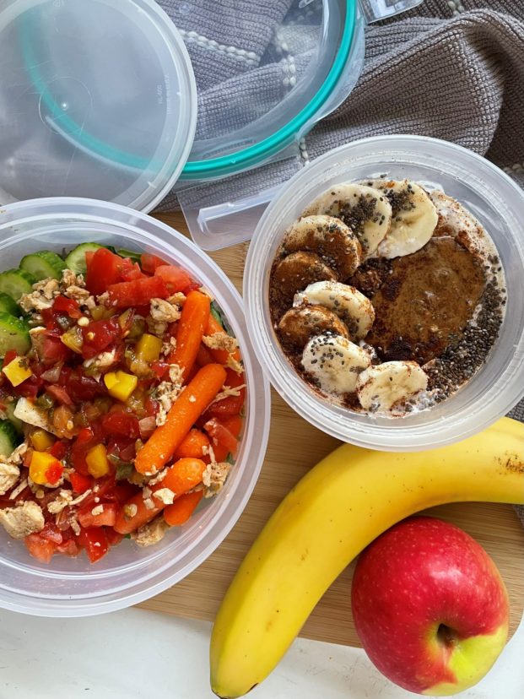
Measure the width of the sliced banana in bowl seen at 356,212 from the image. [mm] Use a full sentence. To grasp the sliced banana in bowl seen at 356,212, the gripper must open about 33 millimetres.
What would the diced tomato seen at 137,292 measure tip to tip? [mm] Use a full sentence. The longest measurement of the diced tomato seen at 137,292 is around 24 millimetres.
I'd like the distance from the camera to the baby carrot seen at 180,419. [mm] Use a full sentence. The depth at the baby carrot seen at 180,419 is 383 millimetres.
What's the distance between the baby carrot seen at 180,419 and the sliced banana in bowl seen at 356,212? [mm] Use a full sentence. The direct distance between the baby carrot seen at 180,419 and the sliced banana in bowl seen at 356,212 works out to 117 millimetres.
